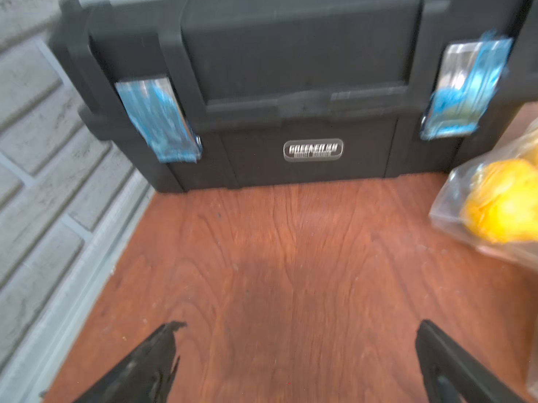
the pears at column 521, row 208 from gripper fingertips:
20 cm
